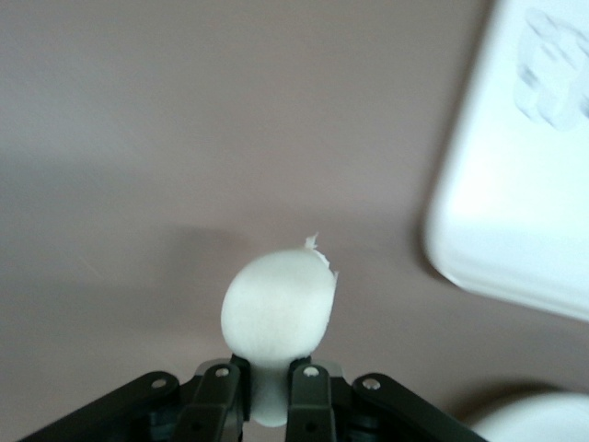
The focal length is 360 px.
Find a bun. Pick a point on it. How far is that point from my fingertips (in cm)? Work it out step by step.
Where the fingertips would meet: pixel (275, 359), depth: about 16.4 cm
Bun: pixel (277, 308), depth: about 12.9 cm
Ahead = object depth - fingertip depth = 12.9 - 16.4 = -3.5 cm
Right of the fingertips: about 0.3 cm
Down from the fingertips: about -3.2 cm
Distance = sqrt(ahead^2 + right^2 + down^2) = sqrt((-3.5)^2 + 0.3^2 + (-3.2)^2) = 4.8 cm
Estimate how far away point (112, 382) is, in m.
0.219
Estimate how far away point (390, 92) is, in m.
0.224
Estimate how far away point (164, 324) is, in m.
0.219
